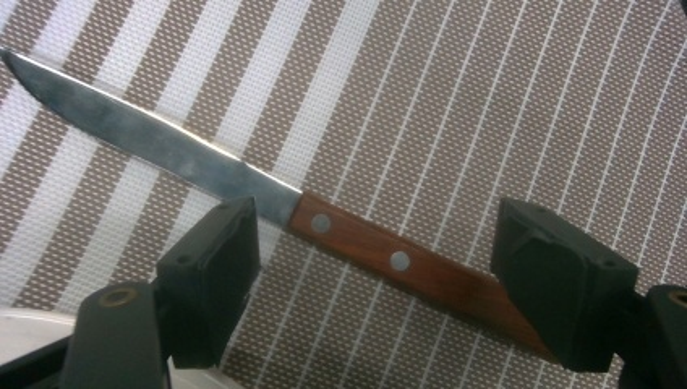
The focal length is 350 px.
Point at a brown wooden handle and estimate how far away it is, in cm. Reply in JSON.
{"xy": [444, 282], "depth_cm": 11.9}
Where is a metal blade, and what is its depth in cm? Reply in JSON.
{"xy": [112, 120], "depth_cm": 12.1}
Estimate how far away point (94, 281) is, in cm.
11.7
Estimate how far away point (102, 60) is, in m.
0.12
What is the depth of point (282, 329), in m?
0.12
